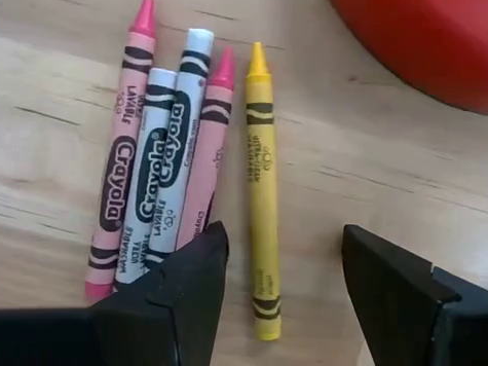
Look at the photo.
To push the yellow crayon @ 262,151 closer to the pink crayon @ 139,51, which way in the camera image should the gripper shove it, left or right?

Left.

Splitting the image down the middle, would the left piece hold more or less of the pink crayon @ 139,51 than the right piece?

More.

